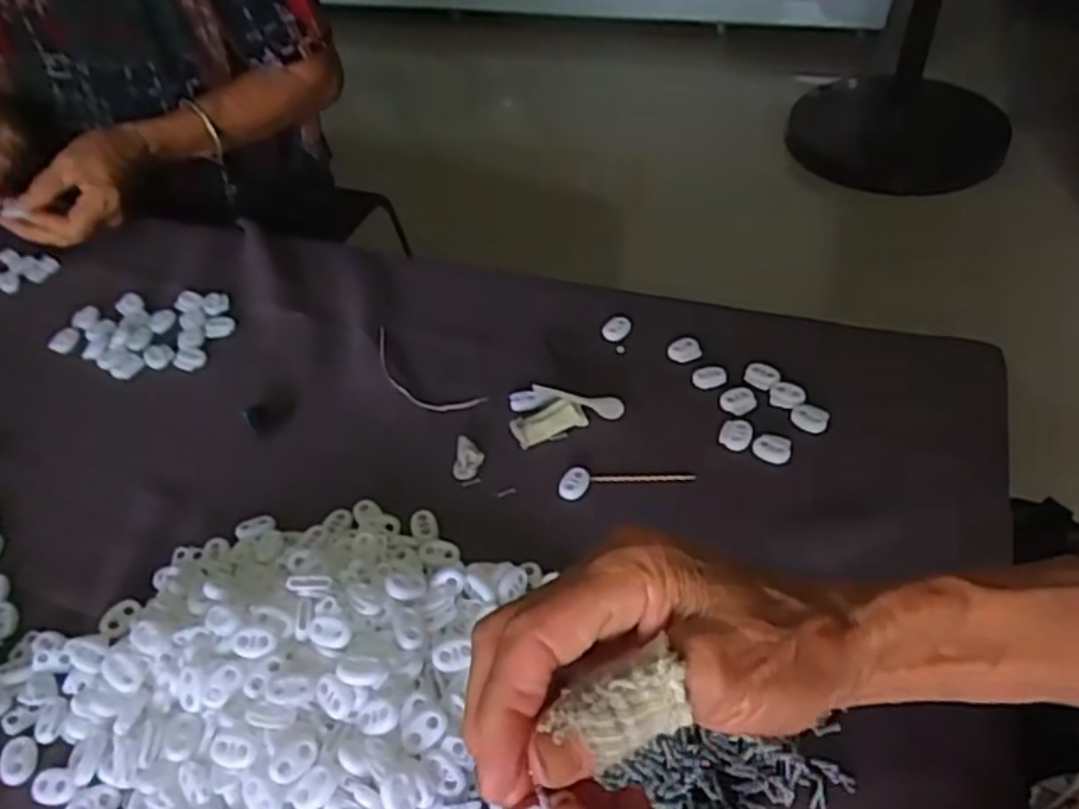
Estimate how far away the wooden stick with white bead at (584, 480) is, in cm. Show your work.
Endpoints: (560, 497), (695, 475)
Physical size ≈ 8.3 cm
Apparent size = √((695 - 560)² + (497 - 475)²) = 137 px
Focal length ≈ 830 px
Depth = focal length × physical size / apparent size = 830 × 8.3 / 137 = 50.3 cm
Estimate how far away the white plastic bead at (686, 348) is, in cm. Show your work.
Endpoints: (666, 352), (702, 352)
Physical size ≈ 2.5 cm
Apparent size = 702 - 666 = 36 px
Depth = focal length × physical size / apparent size = 830 × 2.5 / 36 = 57.6 cm
